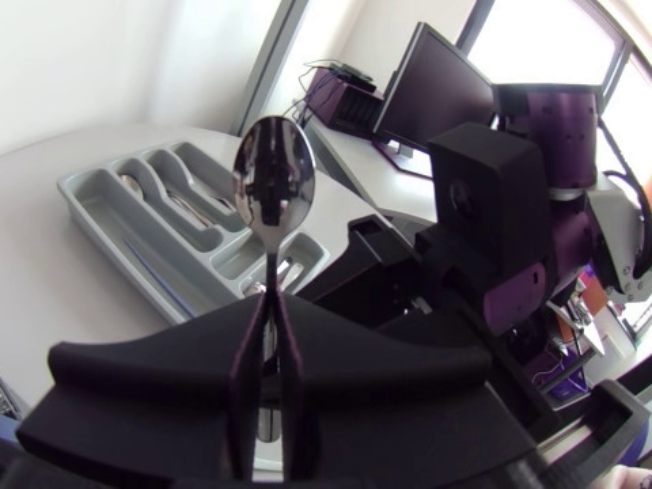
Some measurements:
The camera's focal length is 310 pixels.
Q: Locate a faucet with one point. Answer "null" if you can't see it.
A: null
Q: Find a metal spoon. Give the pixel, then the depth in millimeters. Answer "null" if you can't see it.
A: (273,171), 97 millimetres
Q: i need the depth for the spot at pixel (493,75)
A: 1658 millimetres
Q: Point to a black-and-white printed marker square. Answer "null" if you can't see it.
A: null
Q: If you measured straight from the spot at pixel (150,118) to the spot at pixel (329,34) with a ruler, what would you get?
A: 1200 millimetres
